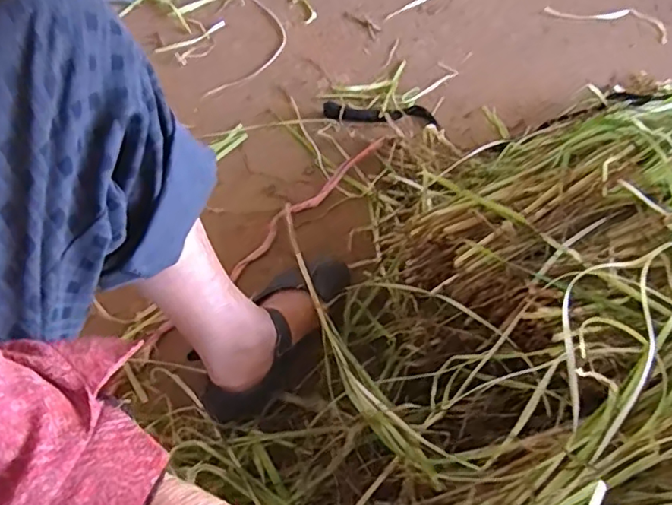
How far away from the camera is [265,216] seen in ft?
2.512

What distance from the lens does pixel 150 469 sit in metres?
0.274

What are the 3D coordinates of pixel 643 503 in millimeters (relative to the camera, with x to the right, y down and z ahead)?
(228, 186, 438)

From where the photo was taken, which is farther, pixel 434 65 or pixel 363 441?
pixel 434 65

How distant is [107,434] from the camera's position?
278 millimetres

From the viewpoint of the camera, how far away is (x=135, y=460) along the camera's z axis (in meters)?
0.275

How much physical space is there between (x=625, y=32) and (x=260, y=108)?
2.145ft

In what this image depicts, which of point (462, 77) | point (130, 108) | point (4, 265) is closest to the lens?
point (4, 265)

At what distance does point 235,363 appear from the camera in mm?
569

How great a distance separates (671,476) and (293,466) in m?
0.326

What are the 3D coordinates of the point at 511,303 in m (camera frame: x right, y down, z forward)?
(0.165, 0.048, 0.552)

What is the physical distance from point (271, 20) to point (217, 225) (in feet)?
1.337

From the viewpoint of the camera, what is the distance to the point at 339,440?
0.581m

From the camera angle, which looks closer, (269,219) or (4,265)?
(4,265)

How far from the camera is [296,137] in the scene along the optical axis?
840 mm

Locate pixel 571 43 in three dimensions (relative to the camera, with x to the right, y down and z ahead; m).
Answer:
(0.395, -0.350, 0.990)

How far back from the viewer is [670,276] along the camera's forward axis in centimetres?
52.7

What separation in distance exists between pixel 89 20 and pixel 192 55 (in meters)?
0.580

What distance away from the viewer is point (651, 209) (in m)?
0.548

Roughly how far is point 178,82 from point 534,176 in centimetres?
54.7

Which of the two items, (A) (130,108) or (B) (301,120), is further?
(B) (301,120)

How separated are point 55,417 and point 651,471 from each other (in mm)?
416

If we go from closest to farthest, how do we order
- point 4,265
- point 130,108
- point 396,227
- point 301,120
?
1. point 4,265
2. point 130,108
3. point 396,227
4. point 301,120
